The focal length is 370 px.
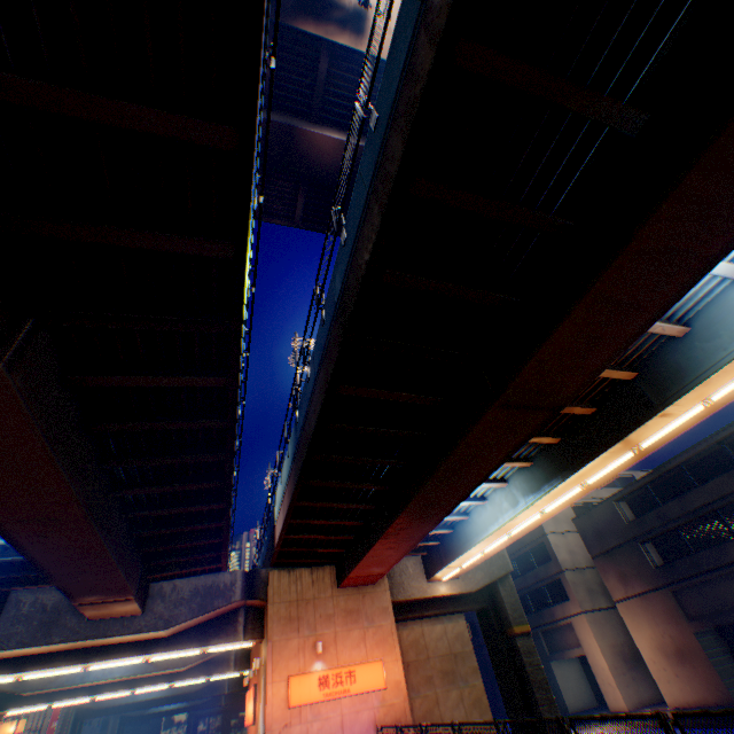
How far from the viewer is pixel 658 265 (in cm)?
616

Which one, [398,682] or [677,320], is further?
[398,682]

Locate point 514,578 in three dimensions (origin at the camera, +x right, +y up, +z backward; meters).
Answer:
(14.49, -20.81, -36.09)

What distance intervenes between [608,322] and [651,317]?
2.98ft

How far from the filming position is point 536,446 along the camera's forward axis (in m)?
14.2

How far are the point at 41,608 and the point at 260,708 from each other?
10.9m

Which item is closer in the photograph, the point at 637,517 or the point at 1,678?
the point at 1,678

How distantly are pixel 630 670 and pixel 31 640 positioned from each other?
3698 centimetres

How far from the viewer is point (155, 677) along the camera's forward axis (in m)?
26.4

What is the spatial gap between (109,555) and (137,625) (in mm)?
7799

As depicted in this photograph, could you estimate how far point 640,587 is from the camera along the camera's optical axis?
25.3m

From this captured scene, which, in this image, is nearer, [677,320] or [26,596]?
[677,320]

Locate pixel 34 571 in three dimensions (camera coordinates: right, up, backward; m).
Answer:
(-13.29, -8.20, -14.70)

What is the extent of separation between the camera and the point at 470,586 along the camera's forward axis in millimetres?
21781

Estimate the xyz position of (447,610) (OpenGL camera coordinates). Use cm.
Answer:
(482, -1452, -2186)

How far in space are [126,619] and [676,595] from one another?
104 ft

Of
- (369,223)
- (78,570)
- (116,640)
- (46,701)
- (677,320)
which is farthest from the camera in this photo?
(46,701)

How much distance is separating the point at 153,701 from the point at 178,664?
2376 cm

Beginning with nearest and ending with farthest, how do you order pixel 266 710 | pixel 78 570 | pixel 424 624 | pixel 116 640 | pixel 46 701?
pixel 78 570 < pixel 266 710 < pixel 116 640 < pixel 424 624 < pixel 46 701

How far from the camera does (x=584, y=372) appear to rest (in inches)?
320

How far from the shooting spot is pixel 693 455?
23141mm

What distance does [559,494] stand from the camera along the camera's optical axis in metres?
14.0

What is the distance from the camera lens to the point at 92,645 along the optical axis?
16625 millimetres
